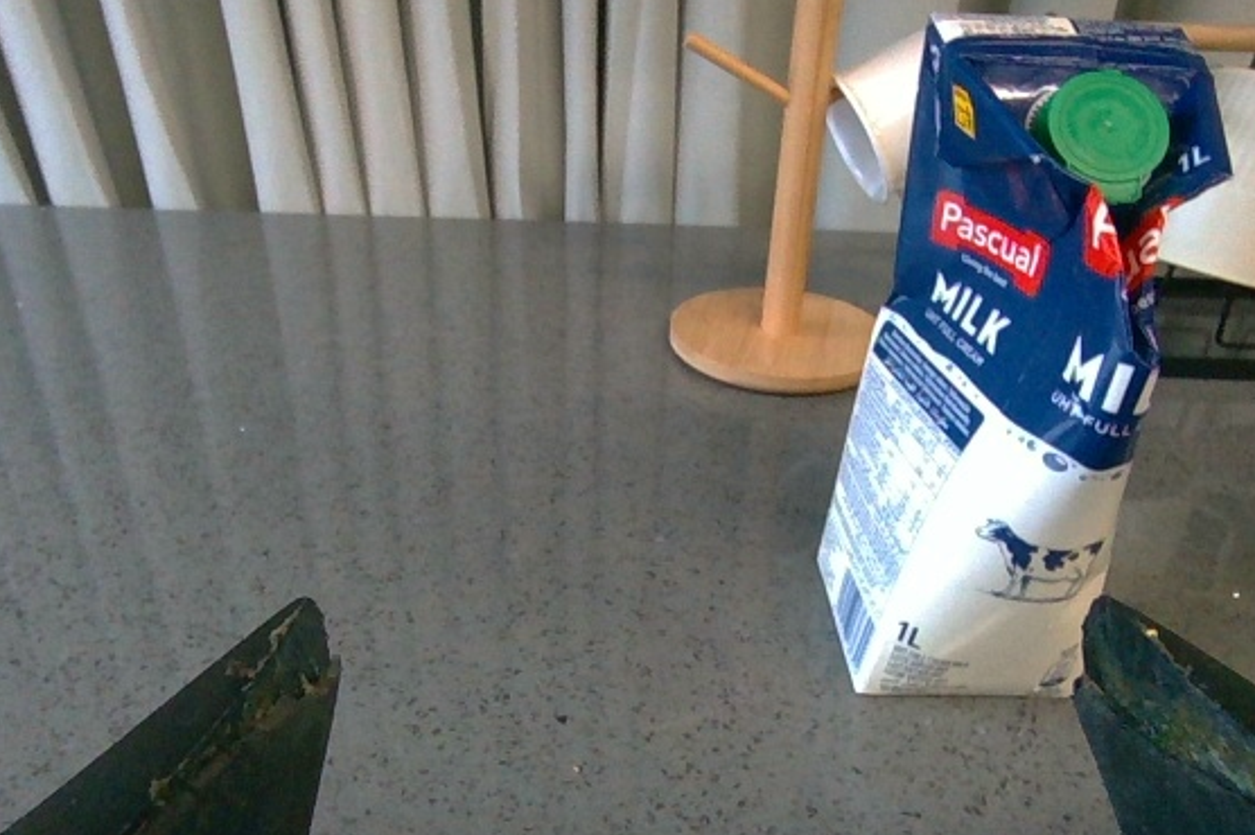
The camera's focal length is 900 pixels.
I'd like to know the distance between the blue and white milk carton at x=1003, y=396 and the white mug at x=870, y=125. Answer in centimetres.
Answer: About 24.0 cm
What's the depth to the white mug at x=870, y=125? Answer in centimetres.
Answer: About 43.7 cm
